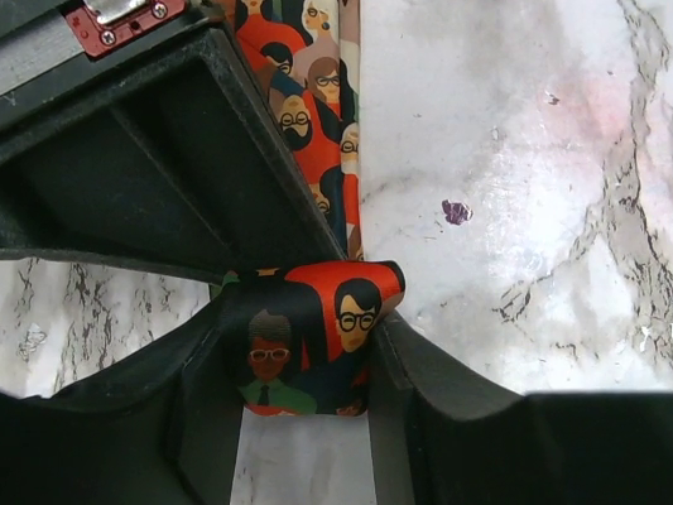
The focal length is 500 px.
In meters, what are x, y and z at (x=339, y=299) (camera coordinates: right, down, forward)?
(0.001, 0.011, 0.111)

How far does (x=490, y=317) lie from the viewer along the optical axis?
15.3 cm

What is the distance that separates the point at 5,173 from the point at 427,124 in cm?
11.9

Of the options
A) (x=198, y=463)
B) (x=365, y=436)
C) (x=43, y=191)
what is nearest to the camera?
(x=198, y=463)

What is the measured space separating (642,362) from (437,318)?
0.062 m

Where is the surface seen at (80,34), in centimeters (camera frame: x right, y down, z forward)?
(-4.4, -3.8, 8.3)

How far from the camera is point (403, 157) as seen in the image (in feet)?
0.525

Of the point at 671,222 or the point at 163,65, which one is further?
the point at 671,222

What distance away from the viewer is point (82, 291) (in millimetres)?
157

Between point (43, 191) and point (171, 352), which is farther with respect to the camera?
point (43, 191)

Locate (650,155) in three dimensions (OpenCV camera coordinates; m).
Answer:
(0.100, -0.031, 0.158)

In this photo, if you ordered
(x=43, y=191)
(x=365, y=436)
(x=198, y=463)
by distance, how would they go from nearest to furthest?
(x=198, y=463) → (x=43, y=191) → (x=365, y=436)

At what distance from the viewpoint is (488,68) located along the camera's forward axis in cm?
16.3

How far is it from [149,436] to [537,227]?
5.11 inches

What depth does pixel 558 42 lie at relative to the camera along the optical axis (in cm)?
16.4

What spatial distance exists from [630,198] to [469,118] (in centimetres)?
5.7

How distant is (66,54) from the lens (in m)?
0.084

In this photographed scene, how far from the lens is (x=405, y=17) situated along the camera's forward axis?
0.166 m

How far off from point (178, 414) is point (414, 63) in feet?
0.439

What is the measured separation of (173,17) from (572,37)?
0.137m

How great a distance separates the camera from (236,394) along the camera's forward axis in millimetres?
122

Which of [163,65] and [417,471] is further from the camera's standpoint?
[163,65]

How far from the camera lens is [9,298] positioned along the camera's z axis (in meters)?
0.158
